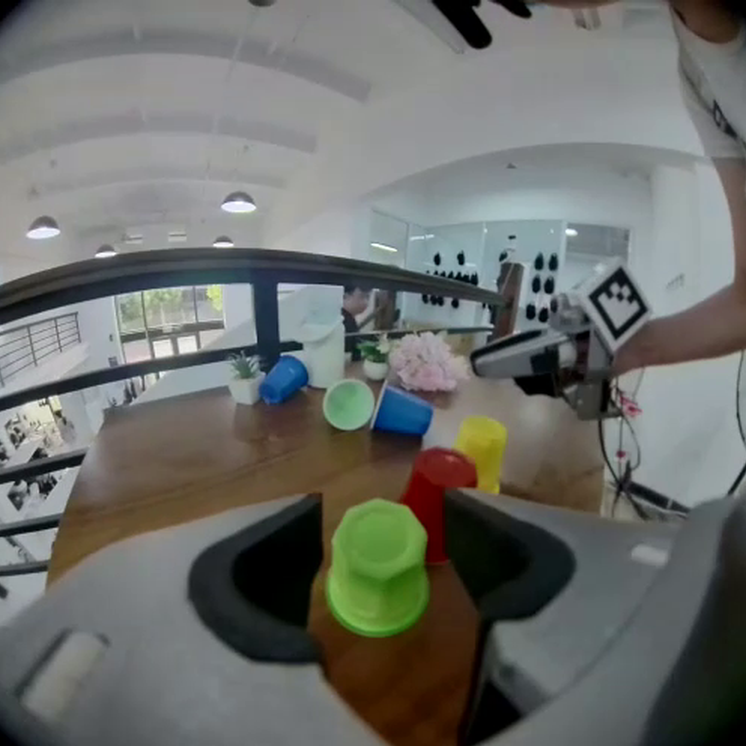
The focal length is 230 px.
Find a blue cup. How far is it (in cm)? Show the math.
Pixel: (288, 375)
Opposite edges: (263, 400), (302, 362)
Size in pixels = √((302 − 263)² + (400 − 362)²) = 54 px
Real size ≈ 9.8 cm
Depth = focal length × real size ÷ size in pixels = 230 × 9.8 ÷ 54 = 41.7 cm
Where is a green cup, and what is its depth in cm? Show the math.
Pixel: (348, 399)
Opposite edges: (348, 379), (348, 429)
Size in pixels = 429 − 379 = 50 px
Real size ≈ 7.3 cm
Depth = focal length × real size ÷ size in pixels = 230 × 7.3 ÷ 50 = 33.6 cm
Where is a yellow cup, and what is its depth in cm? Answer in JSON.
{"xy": [482, 436], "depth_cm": 20.1}
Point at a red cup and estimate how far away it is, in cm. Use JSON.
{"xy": [438, 470], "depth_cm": 15.7}
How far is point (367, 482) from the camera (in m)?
0.240
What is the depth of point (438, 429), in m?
0.348
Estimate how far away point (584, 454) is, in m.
0.281
